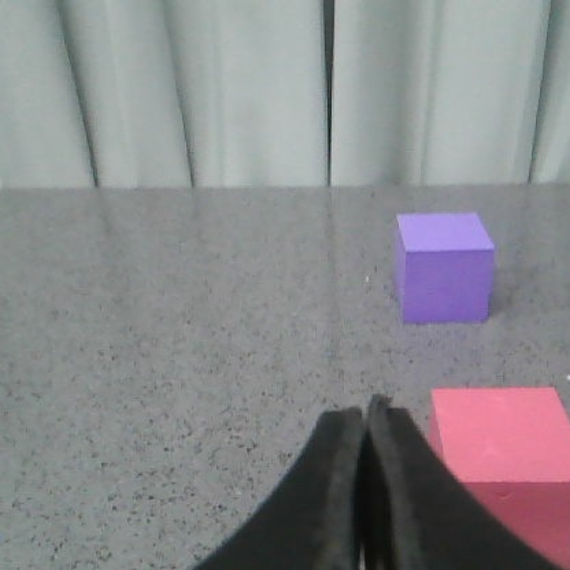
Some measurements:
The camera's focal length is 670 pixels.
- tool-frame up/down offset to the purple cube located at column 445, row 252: Down: 5.5 cm.
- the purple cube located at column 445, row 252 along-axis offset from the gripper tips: 33.4 cm.
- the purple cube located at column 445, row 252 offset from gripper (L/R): Right: 6.1 cm.
